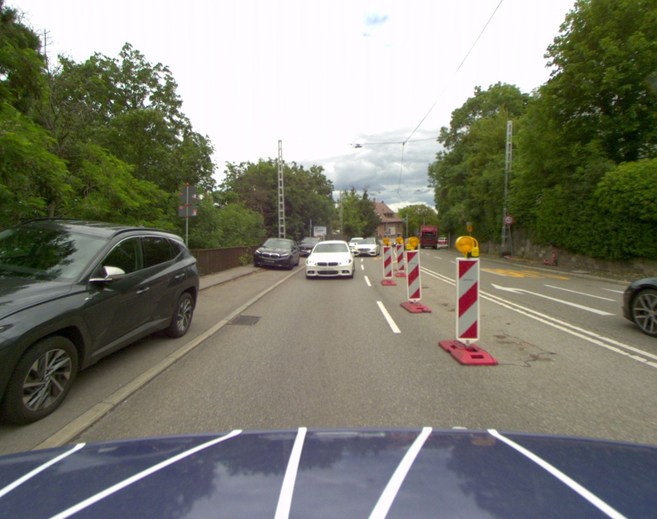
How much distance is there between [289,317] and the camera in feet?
26.3

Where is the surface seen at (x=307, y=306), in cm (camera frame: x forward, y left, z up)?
(913, 58, -114)

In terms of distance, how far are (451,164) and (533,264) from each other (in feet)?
103

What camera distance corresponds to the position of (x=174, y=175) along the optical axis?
50.7 ft

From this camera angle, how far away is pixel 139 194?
35.9ft

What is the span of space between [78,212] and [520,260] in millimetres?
24262

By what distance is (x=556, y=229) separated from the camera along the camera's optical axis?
1928 centimetres

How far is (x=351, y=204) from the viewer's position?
6409 centimetres

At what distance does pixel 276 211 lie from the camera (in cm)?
3535

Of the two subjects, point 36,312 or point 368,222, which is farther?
point 368,222

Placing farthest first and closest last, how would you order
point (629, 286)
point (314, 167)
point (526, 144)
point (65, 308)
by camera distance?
point (314, 167)
point (526, 144)
point (629, 286)
point (65, 308)

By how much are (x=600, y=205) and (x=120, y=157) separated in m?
23.8

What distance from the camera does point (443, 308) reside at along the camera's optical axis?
8.71 metres

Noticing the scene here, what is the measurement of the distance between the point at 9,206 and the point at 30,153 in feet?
2.91

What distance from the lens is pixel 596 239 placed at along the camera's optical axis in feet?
54.1

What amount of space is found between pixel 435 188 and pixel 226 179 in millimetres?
35199

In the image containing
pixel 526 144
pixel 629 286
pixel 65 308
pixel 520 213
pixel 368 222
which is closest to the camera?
pixel 65 308

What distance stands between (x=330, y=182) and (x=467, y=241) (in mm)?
18505

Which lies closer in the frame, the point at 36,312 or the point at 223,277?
the point at 36,312

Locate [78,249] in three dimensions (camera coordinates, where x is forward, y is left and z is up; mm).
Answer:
(3894, 2777, 117)

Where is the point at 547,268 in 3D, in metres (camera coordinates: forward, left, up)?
(19.69, -10.98, -0.40)

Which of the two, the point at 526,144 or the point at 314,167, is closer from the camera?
the point at 526,144

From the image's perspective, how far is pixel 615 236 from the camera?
15027 mm
